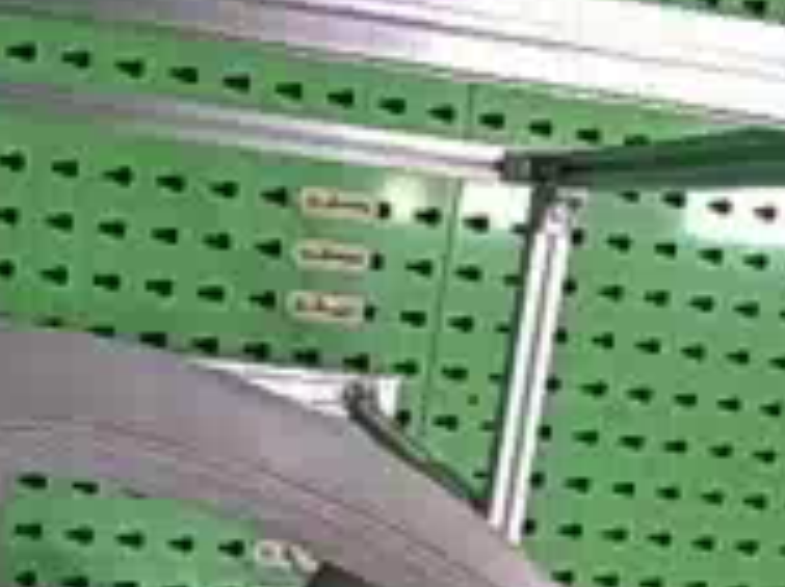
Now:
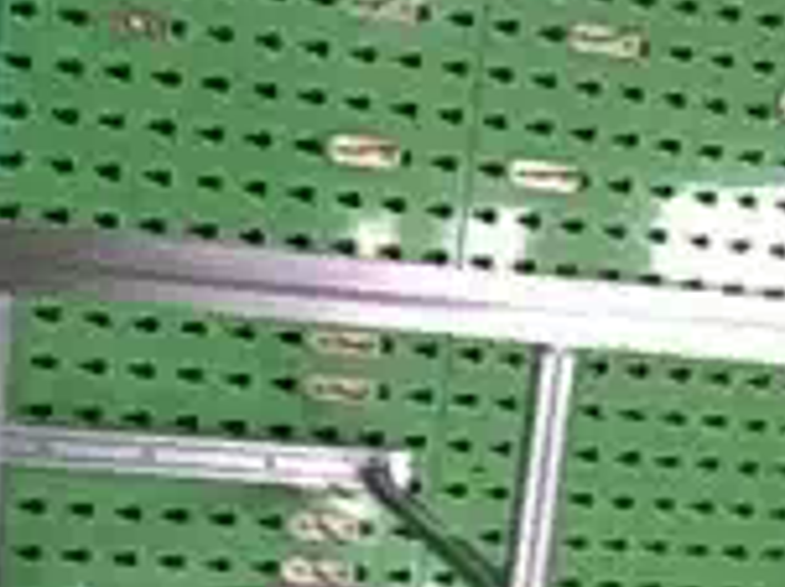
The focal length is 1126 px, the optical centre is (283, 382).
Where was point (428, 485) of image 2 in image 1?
[418, 417]
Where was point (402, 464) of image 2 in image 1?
[390, 392]
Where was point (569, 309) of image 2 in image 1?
[502, 20]
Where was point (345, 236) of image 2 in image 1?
hidden
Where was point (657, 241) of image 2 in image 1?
hidden
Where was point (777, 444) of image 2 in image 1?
out of view
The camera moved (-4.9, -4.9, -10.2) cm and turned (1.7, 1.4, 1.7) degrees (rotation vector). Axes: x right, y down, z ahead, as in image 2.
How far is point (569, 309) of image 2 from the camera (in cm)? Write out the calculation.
In image 1: (502, 20)
Lens distortion: small
Corrected for the turn = (502, 20) rotated by (-1.7, -1.4, -1.7) degrees = (462, 52)
Disparity in y = 52 - 309 = -257 px
Pixels from centre = 52 - 382 = -330 px
Depth = (focal length · move down - pixels from centre · move ahead) / disparity = (1126 · (-4.9) - (-330) · (-10.2)) / (-257) = (-5517.4 - 3366) / (-257) = -8883.4 / (-257) = 34.6 cm
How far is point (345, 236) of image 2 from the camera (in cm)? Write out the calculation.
In image 1: hidden, so can't triangulate
Estimated depth ≈ 117.6 cm
